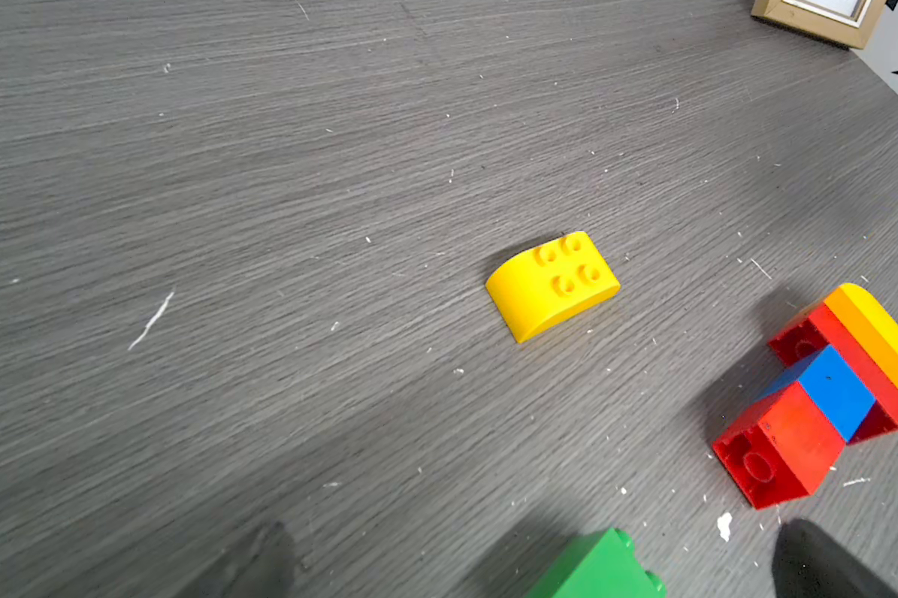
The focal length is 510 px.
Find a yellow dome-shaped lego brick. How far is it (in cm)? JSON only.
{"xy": [554, 279], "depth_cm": 23.0}
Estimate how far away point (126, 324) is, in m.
0.179
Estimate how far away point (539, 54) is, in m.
0.357
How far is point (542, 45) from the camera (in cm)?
36.4
